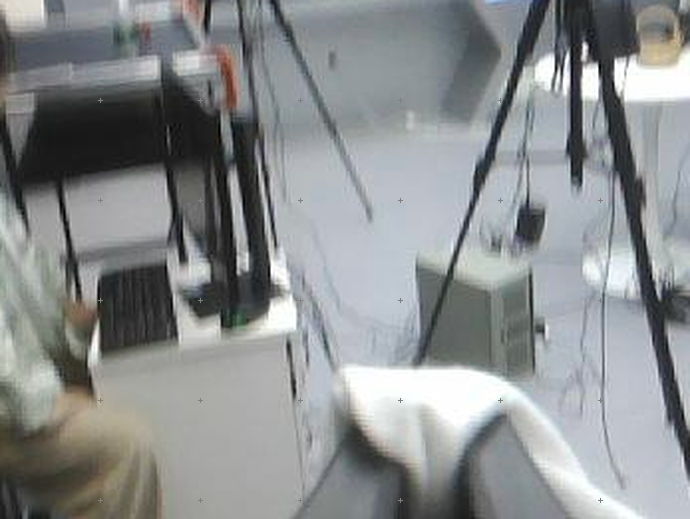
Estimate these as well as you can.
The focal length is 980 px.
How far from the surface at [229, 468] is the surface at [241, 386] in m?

0.18 m

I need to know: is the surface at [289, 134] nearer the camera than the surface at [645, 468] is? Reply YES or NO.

NO

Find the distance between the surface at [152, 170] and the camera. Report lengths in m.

1.96 m

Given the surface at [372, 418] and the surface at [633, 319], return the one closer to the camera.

the surface at [372, 418]

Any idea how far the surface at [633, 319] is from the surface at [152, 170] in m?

1.63 m

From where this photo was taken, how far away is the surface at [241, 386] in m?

1.88 m

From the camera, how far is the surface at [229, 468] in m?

1.95 m

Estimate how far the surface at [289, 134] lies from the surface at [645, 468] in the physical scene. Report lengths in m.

2.13 m

